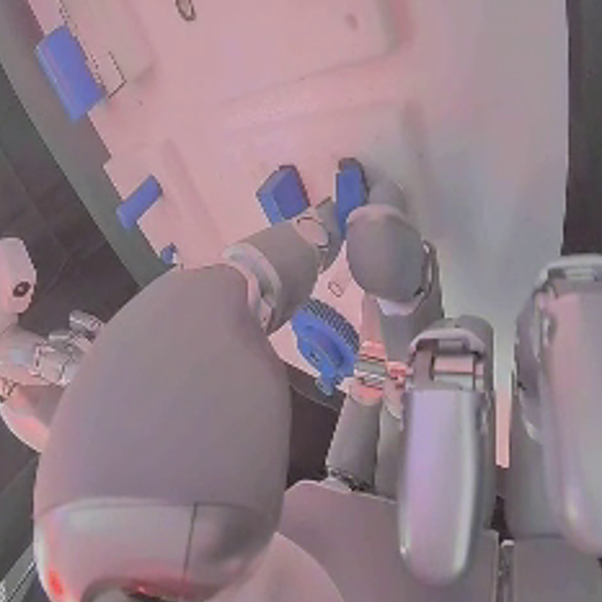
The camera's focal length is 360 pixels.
How far off is the point at column 324, row 109 from whoever took this picture in inches? Reply in plain English.
=> Roughly 5.0 inches.
How far off is the point at column 58, row 138 from whoever took this picture in inches? Reply in plain English.
=> Roughly 18.3 inches.
How far off is the point at column 143, row 262 from whoever took this picture in inches? Reply in plain English.
=> Roughly 21.6 inches.
How far off is the point at column 96, row 151 from whoever took this picture in inches? Reply in plain English.
=> Roughly 14.4 inches.
How far off is the point at column 422, row 140 from whoever took this picture in inches? Reply in plain English.
=> Roughly 4.4 inches.
How far off is the point at column 306, row 60 from whoever took this picture in inches? Reply in plain English.
=> Roughly 4.4 inches.
What's the z-distance of the point at column 487, row 306 from the camera in inches? Reply in plain English.
=> I'd estimate 5.4 inches.
What is the true 3D distance from the point at column 422, row 140 to the point at column 487, row 306 in inches? Reply in plain English.
=> About 2.6 inches apart.
